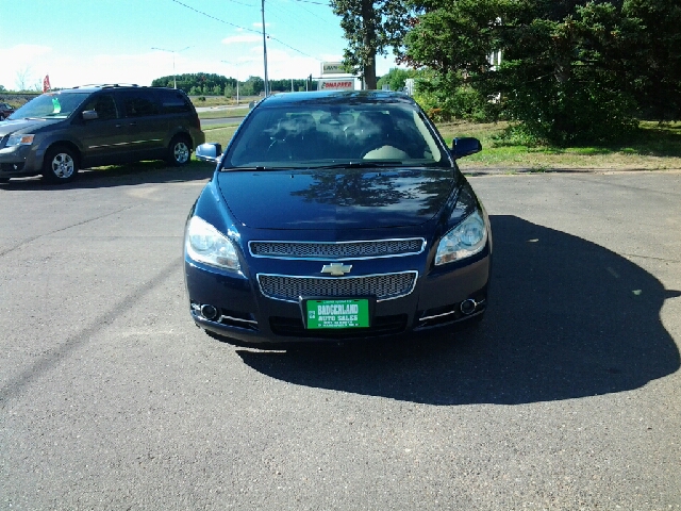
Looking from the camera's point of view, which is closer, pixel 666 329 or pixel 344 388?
pixel 344 388

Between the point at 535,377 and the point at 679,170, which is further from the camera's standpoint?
the point at 679,170

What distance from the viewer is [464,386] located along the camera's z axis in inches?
145

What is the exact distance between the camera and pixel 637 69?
47.0 ft

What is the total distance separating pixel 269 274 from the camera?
12.0 feet

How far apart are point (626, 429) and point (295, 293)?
1.83 metres

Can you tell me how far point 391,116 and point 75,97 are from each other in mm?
10266

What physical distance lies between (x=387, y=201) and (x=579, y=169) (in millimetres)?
9105

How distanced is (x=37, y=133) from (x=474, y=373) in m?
11.2

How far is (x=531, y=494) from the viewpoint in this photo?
273 centimetres

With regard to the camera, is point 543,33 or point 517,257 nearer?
point 517,257

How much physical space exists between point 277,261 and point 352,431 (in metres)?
1.03

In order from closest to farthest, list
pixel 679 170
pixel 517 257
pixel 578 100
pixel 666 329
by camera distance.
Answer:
1. pixel 666 329
2. pixel 517 257
3. pixel 679 170
4. pixel 578 100

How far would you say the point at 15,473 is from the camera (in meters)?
2.97

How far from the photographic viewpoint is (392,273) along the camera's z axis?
3641 mm

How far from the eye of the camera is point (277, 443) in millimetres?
3176

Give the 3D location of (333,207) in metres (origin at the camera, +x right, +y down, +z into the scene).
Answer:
(-0.04, -0.30, 4.04)

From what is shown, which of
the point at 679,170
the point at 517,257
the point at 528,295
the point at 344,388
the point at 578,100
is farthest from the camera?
the point at 578,100

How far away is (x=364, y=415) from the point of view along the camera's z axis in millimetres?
3424

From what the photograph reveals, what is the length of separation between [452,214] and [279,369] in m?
1.42

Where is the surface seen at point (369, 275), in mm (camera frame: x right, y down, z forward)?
(162, 109, 3619)

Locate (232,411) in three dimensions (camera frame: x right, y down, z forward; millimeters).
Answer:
(-577, 833, 3502)

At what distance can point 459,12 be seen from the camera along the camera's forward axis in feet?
47.1
